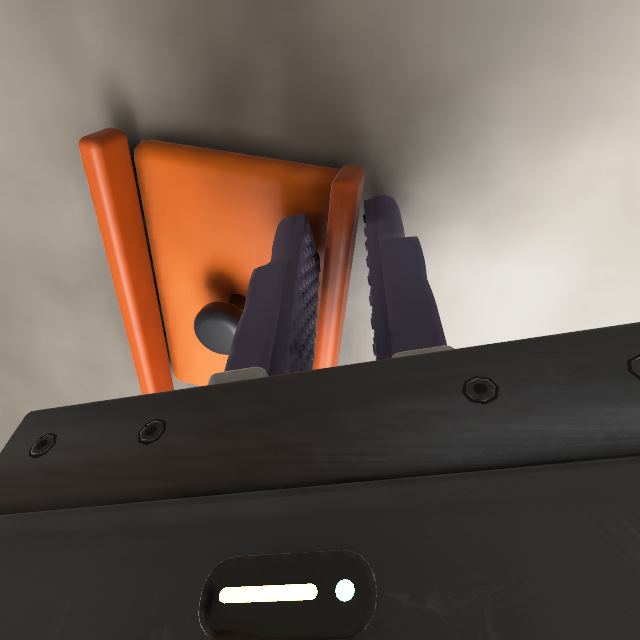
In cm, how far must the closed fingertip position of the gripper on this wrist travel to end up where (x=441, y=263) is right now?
4.1

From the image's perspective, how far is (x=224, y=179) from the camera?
148 mm

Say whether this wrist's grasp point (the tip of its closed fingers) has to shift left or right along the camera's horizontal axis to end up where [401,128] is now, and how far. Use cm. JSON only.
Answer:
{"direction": "right", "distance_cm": 1.9}

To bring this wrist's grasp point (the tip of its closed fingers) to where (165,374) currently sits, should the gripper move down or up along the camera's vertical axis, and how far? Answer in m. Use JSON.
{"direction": "down", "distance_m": 0.057}

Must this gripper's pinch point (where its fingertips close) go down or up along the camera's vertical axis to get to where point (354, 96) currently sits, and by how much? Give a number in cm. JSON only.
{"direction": "up", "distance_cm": 3.9}

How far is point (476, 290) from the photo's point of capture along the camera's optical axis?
0.163 metres

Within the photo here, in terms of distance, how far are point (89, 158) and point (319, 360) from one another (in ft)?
0.335

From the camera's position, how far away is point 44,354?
253 mm

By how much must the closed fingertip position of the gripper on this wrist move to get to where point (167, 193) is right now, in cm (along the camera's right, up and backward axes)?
(-6.3, 1.5, -0.7)

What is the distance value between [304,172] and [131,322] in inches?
3.67

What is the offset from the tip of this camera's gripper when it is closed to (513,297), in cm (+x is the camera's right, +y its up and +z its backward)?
(6.6, -2.2, -1.2)

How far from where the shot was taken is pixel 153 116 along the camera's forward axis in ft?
0.502

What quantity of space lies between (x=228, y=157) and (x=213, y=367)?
0.330 ft

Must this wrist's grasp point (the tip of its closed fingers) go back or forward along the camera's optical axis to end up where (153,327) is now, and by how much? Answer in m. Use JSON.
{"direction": "forward", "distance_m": 0.038}

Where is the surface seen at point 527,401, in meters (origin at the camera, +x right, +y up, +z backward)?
(0.027, -0.011, -0.055)

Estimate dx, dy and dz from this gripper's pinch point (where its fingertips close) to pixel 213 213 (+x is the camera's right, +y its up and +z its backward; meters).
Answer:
(-0.046, 0.008, -0.007)

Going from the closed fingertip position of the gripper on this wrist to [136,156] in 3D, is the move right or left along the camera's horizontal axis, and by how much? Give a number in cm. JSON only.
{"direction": "left", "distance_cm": 7.2}

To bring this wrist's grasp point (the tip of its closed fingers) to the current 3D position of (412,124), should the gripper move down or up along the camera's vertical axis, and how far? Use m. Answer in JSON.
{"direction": "up", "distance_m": 0.031}

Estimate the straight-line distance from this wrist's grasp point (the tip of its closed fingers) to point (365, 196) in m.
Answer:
0.016

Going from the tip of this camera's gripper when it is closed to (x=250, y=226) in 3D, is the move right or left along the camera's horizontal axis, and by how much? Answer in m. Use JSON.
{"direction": "left", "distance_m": 0.033}
